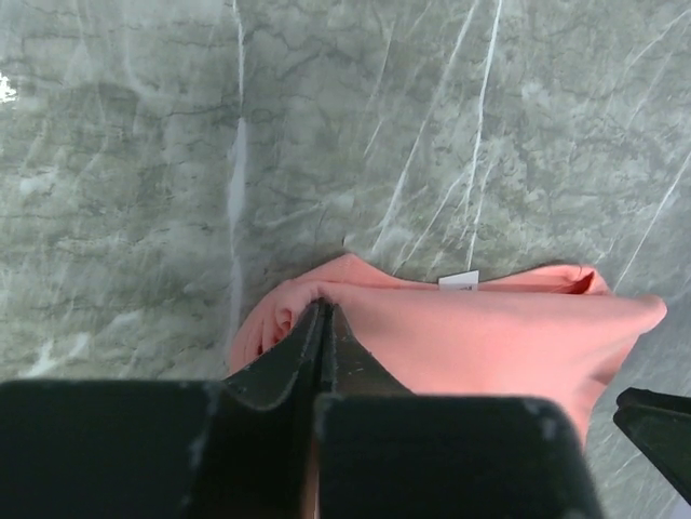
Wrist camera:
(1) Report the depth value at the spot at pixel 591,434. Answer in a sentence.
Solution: It's about 33.1 centimeters away.
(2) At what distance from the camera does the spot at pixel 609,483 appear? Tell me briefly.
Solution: Close to 39.2 centimeters.
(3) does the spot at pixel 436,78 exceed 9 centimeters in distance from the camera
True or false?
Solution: true
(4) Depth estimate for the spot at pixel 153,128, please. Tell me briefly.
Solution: About 11.5 centimeters.
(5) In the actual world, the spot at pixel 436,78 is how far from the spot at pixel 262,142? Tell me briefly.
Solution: ~7.0 centimeters
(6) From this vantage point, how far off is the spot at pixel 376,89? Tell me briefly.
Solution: Depth: 14.3 centimeters.
